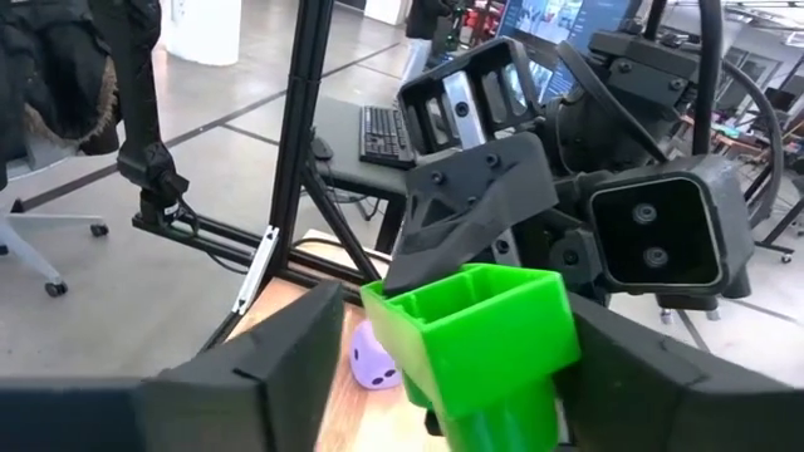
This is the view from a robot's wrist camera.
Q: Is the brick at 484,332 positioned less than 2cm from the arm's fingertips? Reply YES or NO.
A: NO.
